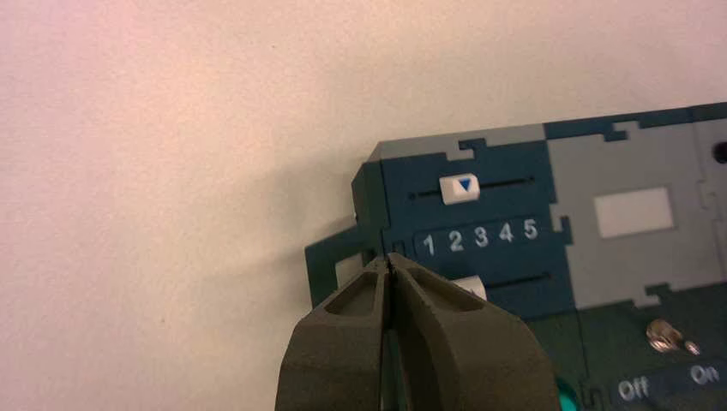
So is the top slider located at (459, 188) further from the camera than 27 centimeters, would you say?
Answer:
no
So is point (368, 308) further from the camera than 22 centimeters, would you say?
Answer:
no
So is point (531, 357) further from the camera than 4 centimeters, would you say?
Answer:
yes
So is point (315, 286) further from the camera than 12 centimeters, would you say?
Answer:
yes
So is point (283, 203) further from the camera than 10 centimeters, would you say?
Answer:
yes
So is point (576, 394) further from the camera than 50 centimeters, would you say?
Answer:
no
